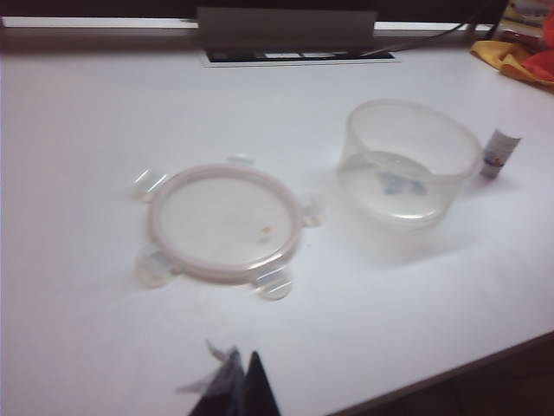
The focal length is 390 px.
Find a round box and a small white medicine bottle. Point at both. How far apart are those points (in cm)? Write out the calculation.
Round box: pixel (410, 162), depth ≈ 53.0 cm
Small white medicine bottle: pixel (500, 153), depth ≈ 51.3 cm
Difference across the image ≈ 11.1 cm
Depth difference = 53.0 - 51.3 = 1.7 cm
Distance = sqrt(difference across the image^2 + depth difference^2) = sqrt(11.1^2 + 1.7^2) = 11.2 cm
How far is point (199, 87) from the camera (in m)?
0.59
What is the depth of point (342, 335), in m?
0.33
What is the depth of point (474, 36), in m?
0.94
